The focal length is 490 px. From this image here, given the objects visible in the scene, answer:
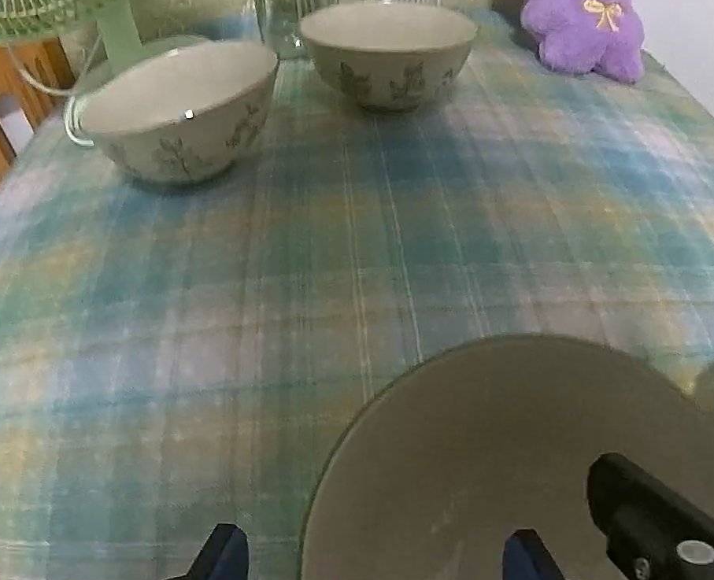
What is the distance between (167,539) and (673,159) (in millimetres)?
434

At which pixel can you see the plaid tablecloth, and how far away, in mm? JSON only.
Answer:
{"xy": [289, 291], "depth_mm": 242}

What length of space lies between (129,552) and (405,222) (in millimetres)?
217

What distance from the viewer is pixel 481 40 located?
1.527 ft

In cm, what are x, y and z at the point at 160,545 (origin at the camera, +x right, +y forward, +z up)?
(-8.1, 16.3, -9.8)

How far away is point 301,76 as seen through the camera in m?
0.407

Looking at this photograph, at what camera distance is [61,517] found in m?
0.170

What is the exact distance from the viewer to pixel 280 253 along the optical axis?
260 millimetres

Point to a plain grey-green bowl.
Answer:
(470, 488)

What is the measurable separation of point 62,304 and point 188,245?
0.084 m

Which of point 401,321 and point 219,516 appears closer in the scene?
point 219,516

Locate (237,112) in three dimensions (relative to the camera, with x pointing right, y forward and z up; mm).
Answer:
(-65, 251, 101)

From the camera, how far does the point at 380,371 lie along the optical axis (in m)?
0.210

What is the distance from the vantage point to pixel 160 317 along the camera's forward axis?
0.779 feet

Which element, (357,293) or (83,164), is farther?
(83,164)

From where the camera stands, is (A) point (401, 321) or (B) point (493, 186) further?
(B) point (493, 186)

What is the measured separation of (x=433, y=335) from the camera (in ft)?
0.727

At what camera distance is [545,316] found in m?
0.228

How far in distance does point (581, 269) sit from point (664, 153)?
19.2 centimetres
